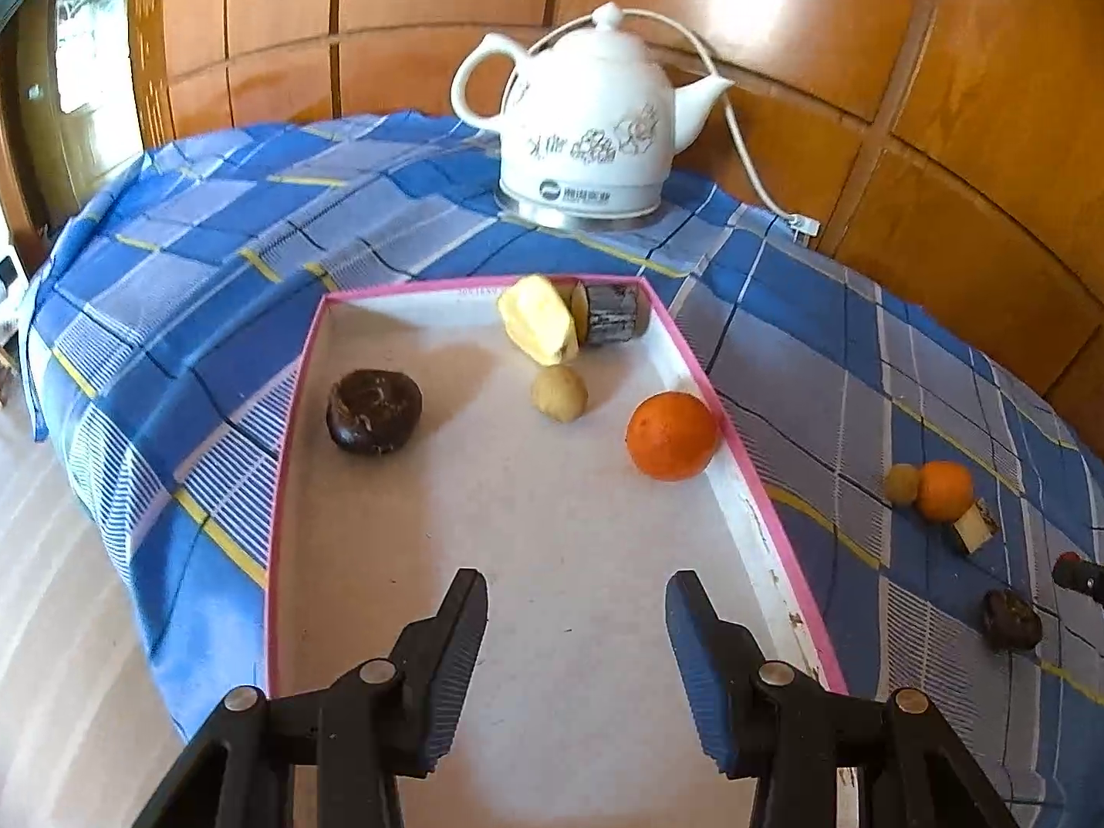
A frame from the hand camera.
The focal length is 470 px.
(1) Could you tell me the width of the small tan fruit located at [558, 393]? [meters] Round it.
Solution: 0.03 m
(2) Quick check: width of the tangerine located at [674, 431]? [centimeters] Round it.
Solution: 4 cm
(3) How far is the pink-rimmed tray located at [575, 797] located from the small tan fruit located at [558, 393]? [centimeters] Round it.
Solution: 17 cm
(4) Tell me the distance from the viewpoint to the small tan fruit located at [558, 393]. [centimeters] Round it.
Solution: 22 cm
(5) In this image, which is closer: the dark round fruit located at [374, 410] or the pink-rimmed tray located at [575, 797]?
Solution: the pink-rimmed tray
